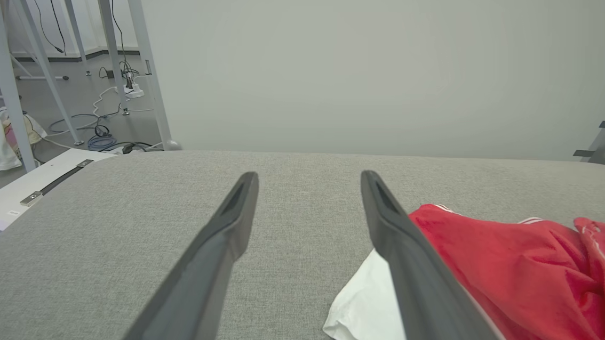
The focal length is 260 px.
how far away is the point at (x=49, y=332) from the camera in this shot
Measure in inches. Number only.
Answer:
7.8
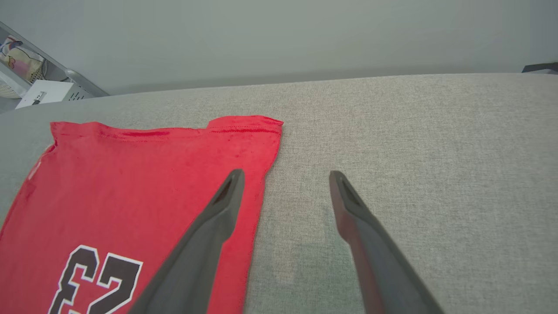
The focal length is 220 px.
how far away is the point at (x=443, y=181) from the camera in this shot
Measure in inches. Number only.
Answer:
7.1
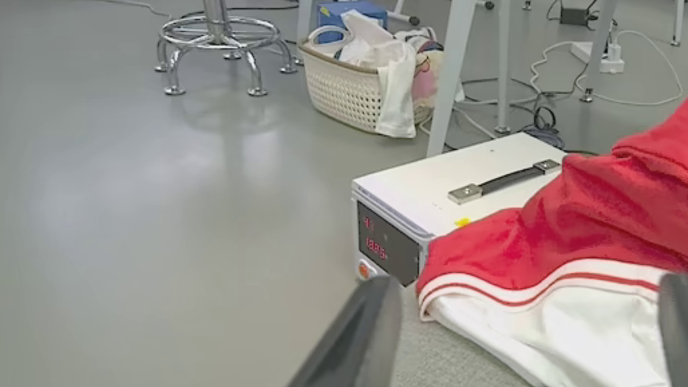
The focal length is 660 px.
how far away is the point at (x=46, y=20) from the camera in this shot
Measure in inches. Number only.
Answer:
99.5
